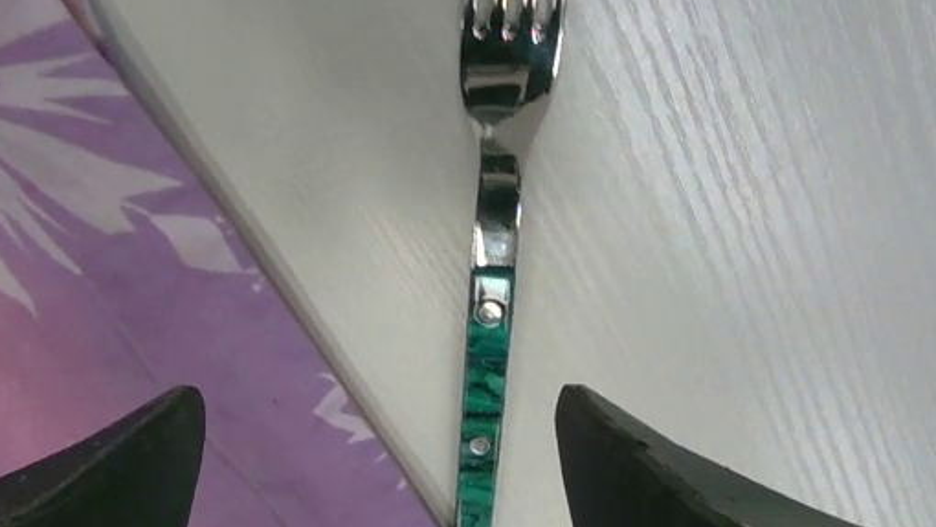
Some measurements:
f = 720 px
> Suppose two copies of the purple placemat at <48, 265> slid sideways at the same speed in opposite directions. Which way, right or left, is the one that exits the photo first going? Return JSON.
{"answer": "left"}
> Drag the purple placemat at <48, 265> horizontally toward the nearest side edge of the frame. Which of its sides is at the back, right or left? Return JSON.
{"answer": "right"}
